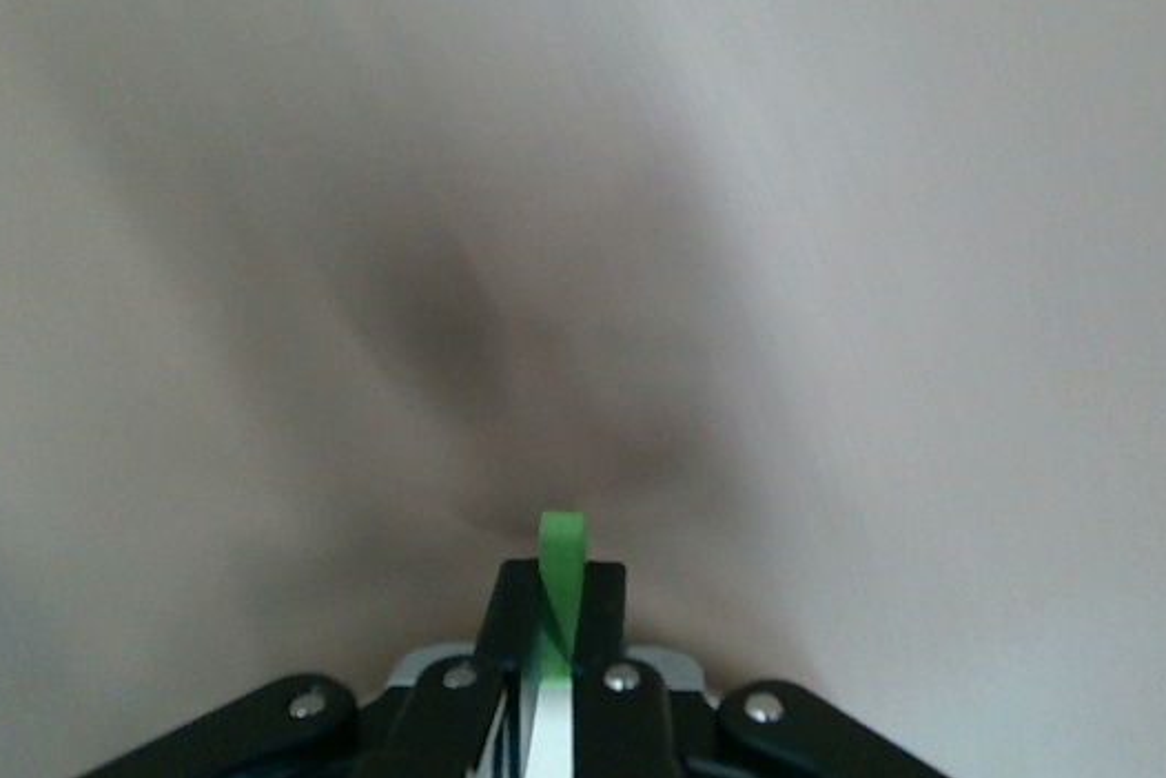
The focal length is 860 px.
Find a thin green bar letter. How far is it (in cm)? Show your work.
Position in the image: (561, 575)
Edge pixels: (563, 513), (563, 679)
Size in pixels = 679 − 513 = 166 px
Actual size ≈ 3.1 cm
Distance from the camera = focal length × actual size / size in pixels = 860 × 3.1 / 166 = 16.1 cm
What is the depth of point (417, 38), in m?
0.181
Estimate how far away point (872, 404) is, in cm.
19.7
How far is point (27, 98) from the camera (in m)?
0.180
